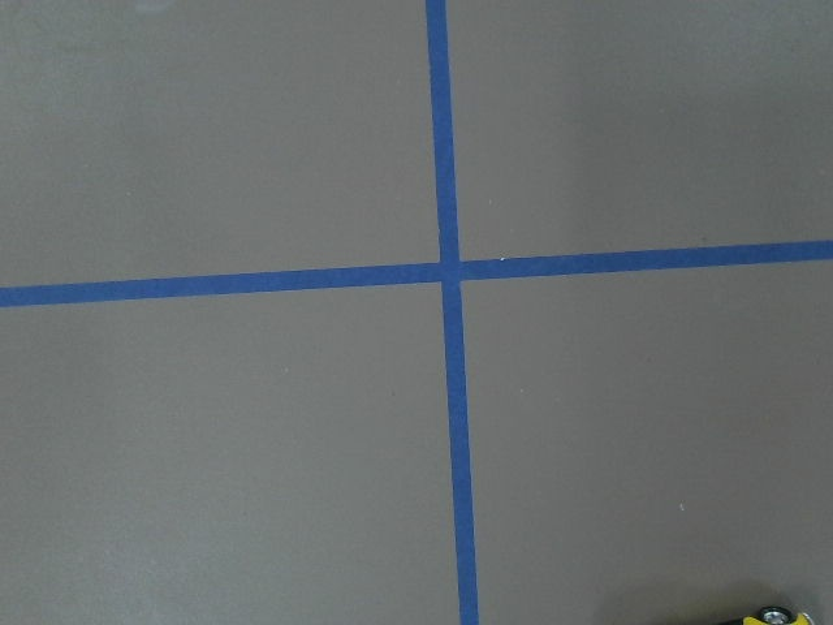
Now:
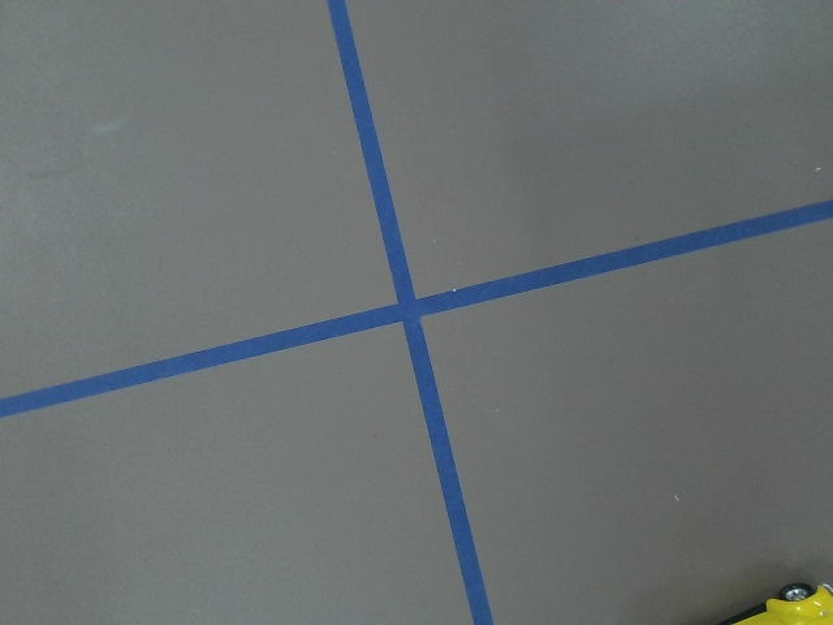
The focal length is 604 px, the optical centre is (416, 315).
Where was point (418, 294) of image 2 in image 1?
[463, 257]
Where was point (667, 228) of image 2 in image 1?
[739, 233]
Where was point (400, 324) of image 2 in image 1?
[438, 285]
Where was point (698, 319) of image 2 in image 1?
[747, 335]
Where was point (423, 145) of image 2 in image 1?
[499, 92]
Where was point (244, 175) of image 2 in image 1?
[296, 90]
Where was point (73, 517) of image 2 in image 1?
[73, 420]
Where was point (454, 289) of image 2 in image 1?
[502, 258]
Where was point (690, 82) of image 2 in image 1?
[804, 76]
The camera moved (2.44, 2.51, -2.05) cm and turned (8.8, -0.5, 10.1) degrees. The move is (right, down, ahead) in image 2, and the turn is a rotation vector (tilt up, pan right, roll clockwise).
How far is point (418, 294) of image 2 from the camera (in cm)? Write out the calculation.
Match in image 1: (463, 257)
Lens distortion: small
With the camera's turn undone = (463, 257) rotated by (-8.8, 0.5, -10.1) degrees = (465, 342)
Shift in y = 342 − 294 = 48 px
Pixels from centre = 342 − 315 = 27 px
Depth = (focal length × move down − pixels from centre × move ahead) ÷ shift = (604 × 2.51 − 27 × (-2.05)) ÷ 48 = (1516.04 − (-55.35)) ÷ 48 = 1571.39 ÷ 48 = 32.7 cm
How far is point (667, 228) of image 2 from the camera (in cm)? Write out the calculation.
Match in image 1: (739, 233)
Lens distortion: small
With the camera's turn undone = (739, 233) rotated by (-8.8, 0.5, -10.1) degrees = (729, 271)
Shift in x = 729 − 667 = 62 px
Pixels from centre = 729 − 416 = 313 px
Depth = (focal length × move right − pixels from centre × move ahead) ÷ shift = (604 × 2.44 − 313 × (-2.05)) ÷ 62 = (1473.76 − (-641.65)) ÷ 62 = 2115.41 ÷ 62 = 34.1 cm
